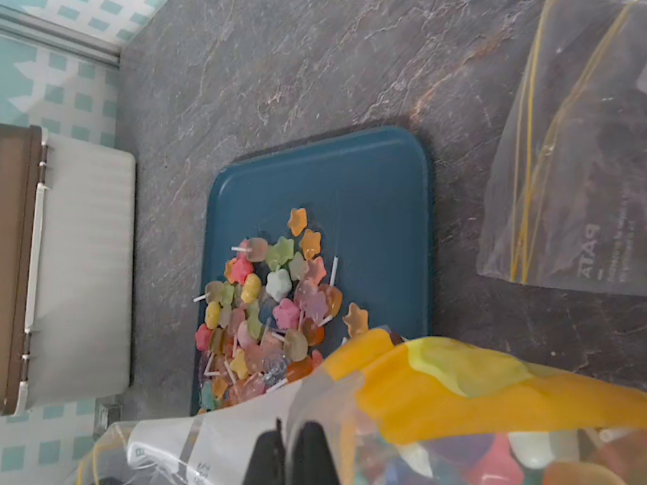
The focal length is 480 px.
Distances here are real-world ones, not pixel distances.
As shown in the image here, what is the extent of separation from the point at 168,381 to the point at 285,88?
33.8cm

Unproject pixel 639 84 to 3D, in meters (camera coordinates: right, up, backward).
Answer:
(0.151, 0.072, -0.240)

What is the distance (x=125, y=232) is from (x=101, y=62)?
0.397m

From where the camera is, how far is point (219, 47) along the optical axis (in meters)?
0.547

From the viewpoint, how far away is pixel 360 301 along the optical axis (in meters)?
0.351

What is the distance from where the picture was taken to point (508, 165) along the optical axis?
0.282 metres

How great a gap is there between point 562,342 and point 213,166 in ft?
1.267

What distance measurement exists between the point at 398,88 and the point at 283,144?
5.22 inches

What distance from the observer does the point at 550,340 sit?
264 mm

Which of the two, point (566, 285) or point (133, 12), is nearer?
point (566, 285)

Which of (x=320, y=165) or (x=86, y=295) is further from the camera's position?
(x=86, y=295)

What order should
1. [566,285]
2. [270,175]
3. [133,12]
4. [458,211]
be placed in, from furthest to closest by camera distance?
[133,12]
[270,175]
[458,211]
[566,285]

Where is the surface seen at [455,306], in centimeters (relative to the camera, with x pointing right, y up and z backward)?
(7.8, -3.4, -30.4)

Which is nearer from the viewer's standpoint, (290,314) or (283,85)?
(290,314)

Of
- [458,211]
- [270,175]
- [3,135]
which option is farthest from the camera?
[3,135]

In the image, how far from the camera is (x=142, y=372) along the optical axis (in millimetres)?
610

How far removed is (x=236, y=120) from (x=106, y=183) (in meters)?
0.255

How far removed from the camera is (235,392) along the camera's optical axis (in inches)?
16.50

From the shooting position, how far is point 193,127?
0.572 m

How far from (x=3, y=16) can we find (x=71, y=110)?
0.172m

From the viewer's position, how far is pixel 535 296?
271 mm

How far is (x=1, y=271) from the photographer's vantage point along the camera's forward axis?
1.782ft

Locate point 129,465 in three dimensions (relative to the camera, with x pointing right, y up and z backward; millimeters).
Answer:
(-70, -74, -175)
